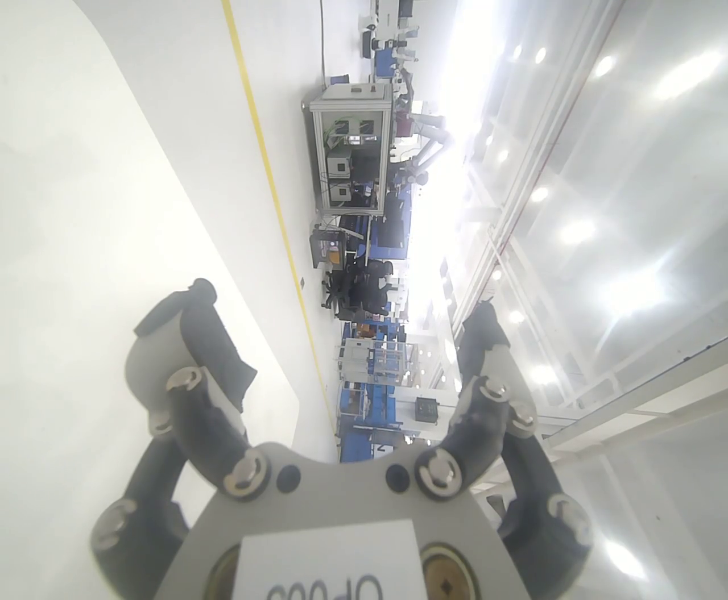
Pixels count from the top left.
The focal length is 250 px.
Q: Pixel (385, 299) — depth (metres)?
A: 4.251 m
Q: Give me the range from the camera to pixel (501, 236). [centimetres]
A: 617.2 cm
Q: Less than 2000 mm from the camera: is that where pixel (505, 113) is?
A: no
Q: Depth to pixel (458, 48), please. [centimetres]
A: 447.2 cm
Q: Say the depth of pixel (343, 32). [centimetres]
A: 403.8 cm
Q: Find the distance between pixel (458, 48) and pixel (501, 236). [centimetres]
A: 380.2 cm
